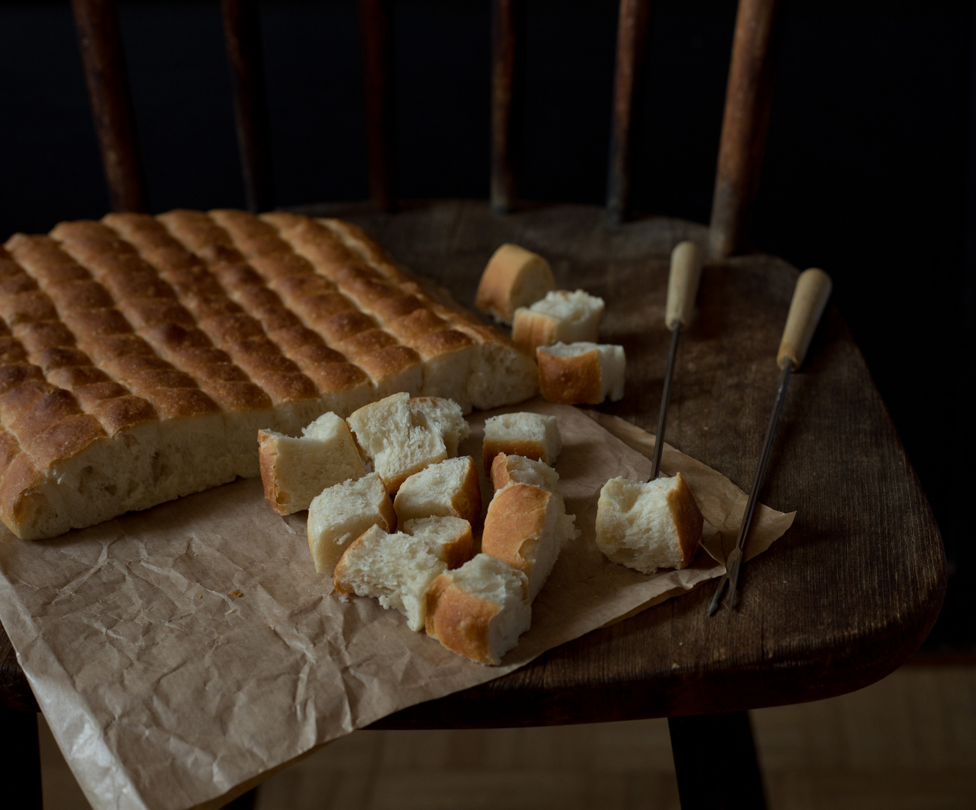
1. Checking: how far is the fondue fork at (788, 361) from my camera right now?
73.2 cm
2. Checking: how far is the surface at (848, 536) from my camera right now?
63.6 cm
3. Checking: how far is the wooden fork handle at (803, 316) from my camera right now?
76.1 cm
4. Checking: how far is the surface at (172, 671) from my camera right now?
57.1 cm
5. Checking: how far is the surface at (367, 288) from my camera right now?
76.4 cm
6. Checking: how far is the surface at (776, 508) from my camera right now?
65.4 cm
